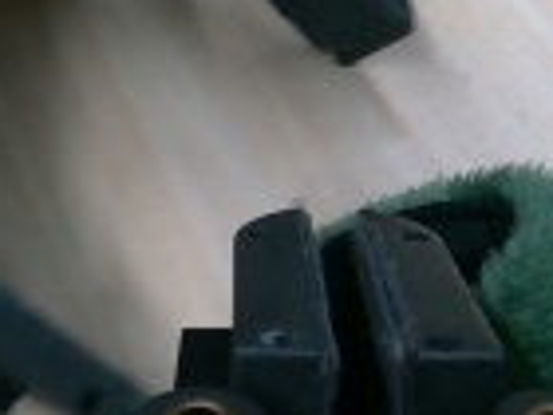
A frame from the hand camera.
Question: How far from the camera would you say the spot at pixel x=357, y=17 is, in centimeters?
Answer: 16.1

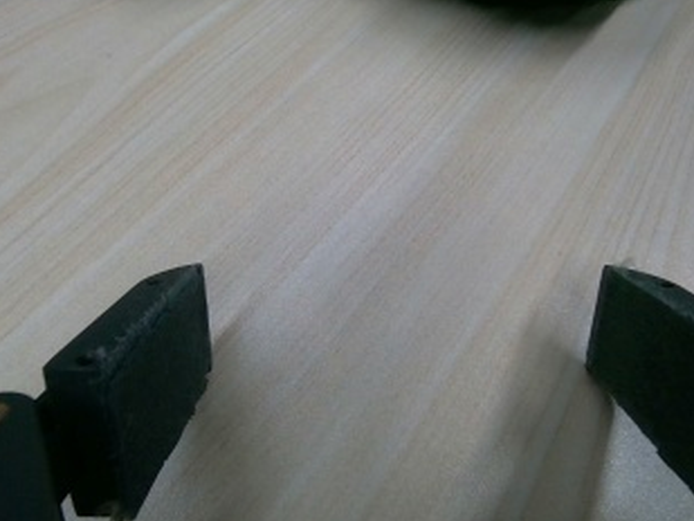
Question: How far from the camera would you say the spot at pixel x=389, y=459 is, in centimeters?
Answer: 9.5

